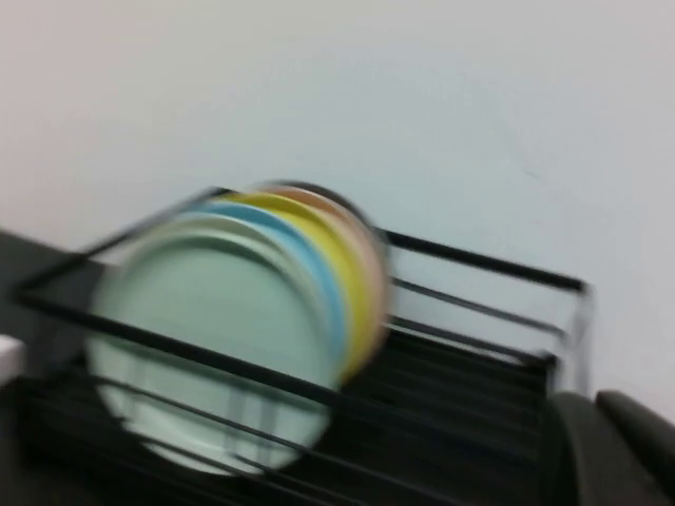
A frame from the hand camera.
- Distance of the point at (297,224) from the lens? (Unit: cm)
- ~47.2 cm
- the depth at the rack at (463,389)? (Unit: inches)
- ~25.0 in
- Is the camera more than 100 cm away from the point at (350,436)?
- No
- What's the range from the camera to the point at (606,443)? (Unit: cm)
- ~9.3 cm
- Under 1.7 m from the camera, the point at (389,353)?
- Yes
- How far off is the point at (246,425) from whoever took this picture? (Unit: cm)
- ~47.6 cm
